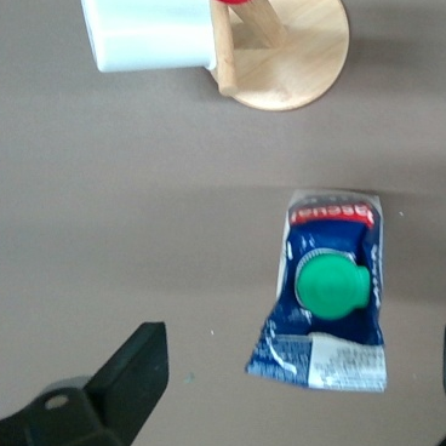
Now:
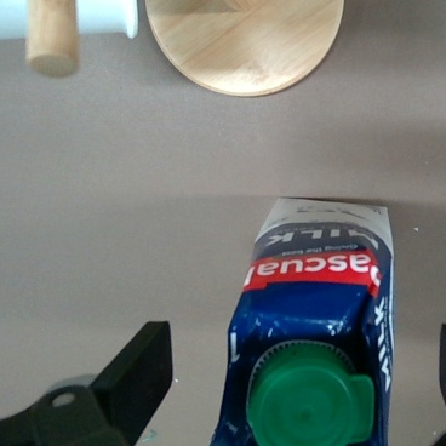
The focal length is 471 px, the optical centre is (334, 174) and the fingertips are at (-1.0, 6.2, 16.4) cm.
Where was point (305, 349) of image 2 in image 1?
[329, 253]
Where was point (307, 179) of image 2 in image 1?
[318, 174]
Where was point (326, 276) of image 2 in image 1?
[342, 217]
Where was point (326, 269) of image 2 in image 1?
[341, 214]
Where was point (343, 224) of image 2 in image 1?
[348, 198]
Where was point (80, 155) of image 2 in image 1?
[145, 154]
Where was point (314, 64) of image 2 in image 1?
[326, 88]
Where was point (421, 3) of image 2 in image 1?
[405, 44]
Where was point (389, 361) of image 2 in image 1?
[379, 291]
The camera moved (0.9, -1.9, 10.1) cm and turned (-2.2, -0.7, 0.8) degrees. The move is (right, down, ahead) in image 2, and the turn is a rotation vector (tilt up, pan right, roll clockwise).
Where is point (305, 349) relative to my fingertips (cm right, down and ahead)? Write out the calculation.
In image 1: (329, 253)
Lens distortion: small
Without the rotation = (329, 253) rotated by (2.2, 0.7, -0.8) degrees = (336, 235)
Parallax in y = 235 − 349 = -114 px
Pixels from centre = 235 − 174 = 61 px
Depth = (focal length × move down − pixels from centre × move ahead) ÷ parallax = (471 × (-1.9) − 61 × 10.1) ÷ (-114) = (-894.9 − 616.1) ÷ (-114) = -1511 ÷ (-114) = 13.3 cm
Right of the camera = (x − centre x) × depth ÷ focal length = (305 − 334) × 13.3 ÷ 471 = -0.8 cm
Down from the camera = (y − centre y) × depth ÷ focal length = (349 − 174) × 13.3 ÷ 471 = 4.9 cm
From the fingertips = (right, down, depth) − fingertips = (-0.8, 4.9, 13.3) − (-1.0, 6.2, 16.4) = (0.2, -1.3, -3.1) cm
Would the fingertips close on that exact spot? maybe
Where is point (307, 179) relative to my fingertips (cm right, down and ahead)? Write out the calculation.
In image 1: (318, 174)
Lens distortion: small
Without the rotation = (318, 174) rotated by (2.2, 0.7, -0.8) degrees = (324, 156)
Parallax in y = 156 − 179 = -23 px
Pixels from centre = 156 − 174 = -18 px
Depth = (focal length × move down − pixels from centre × move ahead) ÷ parallax = (471 × (-1.9) − (-18) × 10.1) ÷ (-23) = (-894.9 − (-181.8)) ÷ (-23) = -713.1 ÷ (-23) = 31.0 cm
Right of the camera = (x − centre x) × depth ÷ focal length = (307 − 334) × 31.0 ÷ 471 = -1.8 cm
Down from the camera = (y − centre y) × depth ÷ focal length = (179 − 174) × 31.0 ÷ 471 = 0.3 cm
From the fingertips = (right, down, depth) − fingertips = (-1.8, 0.3, 31.0) − (-1.0, 6.2, 16.4) = (-0.8, -5.9, 14.6) cm
Would the fingertips close on that exact spot? no
